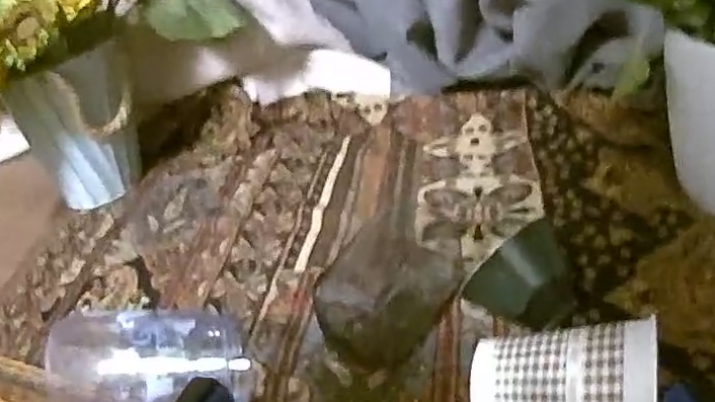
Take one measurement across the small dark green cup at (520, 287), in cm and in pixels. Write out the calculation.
Real size ≈ 6.2 cm
Edge pixels: (481, 308), (570, 262)
Size in the image = sqrt((570 - 481)^2 + (308 - 262)^2) = 100 px
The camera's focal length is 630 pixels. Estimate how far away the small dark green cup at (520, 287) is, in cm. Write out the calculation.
Depth = focal length * real size / size in the image = 630 * 6.2 / 100 = 39.1 cm
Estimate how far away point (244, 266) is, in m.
0.48
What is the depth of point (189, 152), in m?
0.65
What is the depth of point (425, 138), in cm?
62.1
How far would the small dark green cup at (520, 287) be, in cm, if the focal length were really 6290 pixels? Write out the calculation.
Depth = focal length * real size / size in the image = 6290 * 6.2 / 100 = 390.0 cm
